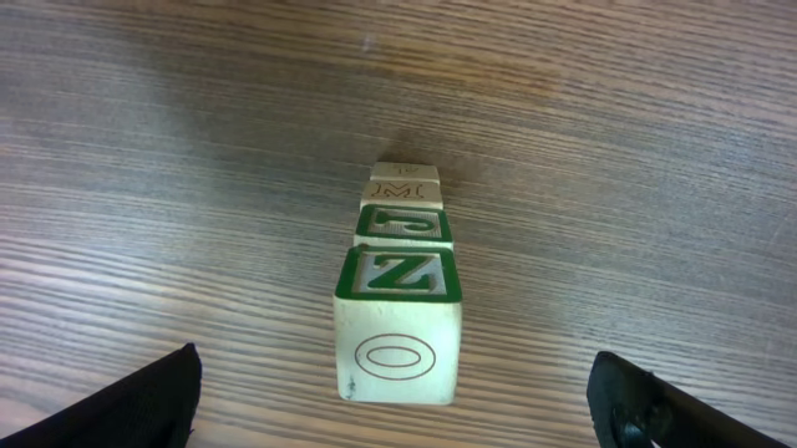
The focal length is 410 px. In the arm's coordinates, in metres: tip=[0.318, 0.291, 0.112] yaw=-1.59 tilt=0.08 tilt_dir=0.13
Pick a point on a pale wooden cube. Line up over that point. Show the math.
Pale wooden cube: pixel (396, 293)
Going straight down, the gripper lands at: (393, 366)
Error right in the image ≈ 0.001 m
Error up in the image ≈ 0.017 m
Image right, in the arm's axes = (cos(yaw), sin(yaw)) = (cos(-1.59), sin(-1.59)) = (-0.019, -1.000)
Image up, in the arm's axes = (-sin(yaw), cos(yaw)) = (1.000, -0.019)
Move = error right * image right + error up * image up = 0.001 * (-0.019, -1.000) + 0.017 * (1.000, -0.019) = (0.017, -0.001) m
New position = tip + move = (0.318, 0.291) + (0.017, -0.001) = (0.335, 0.290) m
Distance to move = sqrt(0.017^2 + (-0.001)^2) = 0.017 m
Lined up before the move (within 0.02 m)? 0.017 < 0.02, so yes
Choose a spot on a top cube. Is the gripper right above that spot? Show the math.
Top cube: pixel (386, 172)
Going straight down, the gripper lands at: (393, 366)
Error right in the image ≈ -0.005 m
Error up in the image ≈ 0.024 m
Image right, in the arm's axes = (cos(yaw), sin(yaw)) = (cos(-1.59), sin(-1.59)) = (-0.019, -1.000)
Image up, in the arm's axes = (-sin(yaw), cos(yaw)) = (1.000, -0.019)
Move = error right * image right + error up * image up = -0.005 * (-0.019, -1.000) + 0.024 * (1.000, -0.019) = (0.024, 0.005) m
New position = tip + move = (0.318, 0.291) + (0.024, 0.005) = (0.342, 0.296) m
Distance to move = sqrt(0.024^2 + 0.005^2) = 0.025 m
Lined up (within 0.02 m)? 0.025 >= 0.02, so no
